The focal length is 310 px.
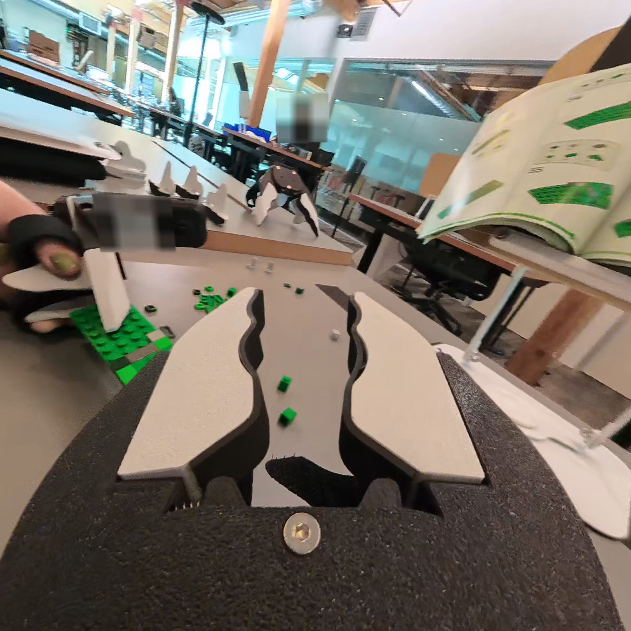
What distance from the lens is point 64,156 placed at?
390mm

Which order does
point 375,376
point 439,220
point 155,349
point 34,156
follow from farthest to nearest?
point 34,156
point 439,220
point 155,349
point 375,376

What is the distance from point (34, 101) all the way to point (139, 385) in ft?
4.594

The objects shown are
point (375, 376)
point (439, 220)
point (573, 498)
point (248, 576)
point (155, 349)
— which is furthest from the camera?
point (439, 220)

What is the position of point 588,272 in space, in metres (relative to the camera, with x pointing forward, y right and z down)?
(0.270, 0.228, -0.037)

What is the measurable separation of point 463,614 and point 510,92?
485.5 centimetres

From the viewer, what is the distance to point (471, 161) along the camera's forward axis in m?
0.362

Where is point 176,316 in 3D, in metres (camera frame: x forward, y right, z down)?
(0.289, -0.131, 0.001)

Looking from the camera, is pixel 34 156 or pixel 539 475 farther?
pixel 34 156

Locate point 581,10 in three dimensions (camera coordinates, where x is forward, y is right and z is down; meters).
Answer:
(2.920, 2.391, -2.756)

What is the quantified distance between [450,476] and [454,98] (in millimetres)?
5058

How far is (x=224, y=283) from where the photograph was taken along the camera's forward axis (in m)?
0.388

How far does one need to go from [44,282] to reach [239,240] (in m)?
0.325

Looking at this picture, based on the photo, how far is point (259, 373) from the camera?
0.261m

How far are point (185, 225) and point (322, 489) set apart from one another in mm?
250

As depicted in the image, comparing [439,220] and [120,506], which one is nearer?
[120,506]

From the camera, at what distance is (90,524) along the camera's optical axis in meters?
0.052

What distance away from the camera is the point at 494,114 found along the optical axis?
1.277 ft

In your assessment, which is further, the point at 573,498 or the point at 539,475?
the point at 573,498

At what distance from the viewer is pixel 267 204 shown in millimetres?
585

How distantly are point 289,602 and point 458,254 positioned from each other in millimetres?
1807

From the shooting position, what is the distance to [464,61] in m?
3.701

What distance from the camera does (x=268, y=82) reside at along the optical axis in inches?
181.27
